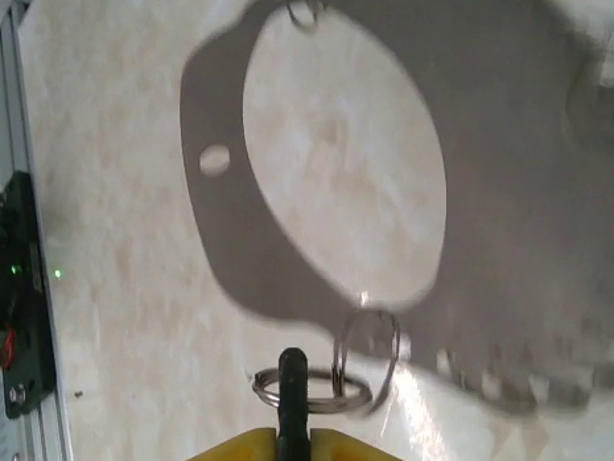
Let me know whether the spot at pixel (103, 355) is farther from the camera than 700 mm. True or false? False.
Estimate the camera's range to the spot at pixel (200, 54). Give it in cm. 29.1 cm.
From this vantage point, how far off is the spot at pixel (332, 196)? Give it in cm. 21.2 cm.
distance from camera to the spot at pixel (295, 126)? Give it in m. 0.232 m.
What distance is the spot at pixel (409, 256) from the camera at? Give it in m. 0.183 m.
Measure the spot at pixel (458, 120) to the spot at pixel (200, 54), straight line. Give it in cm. 16.8 cm.
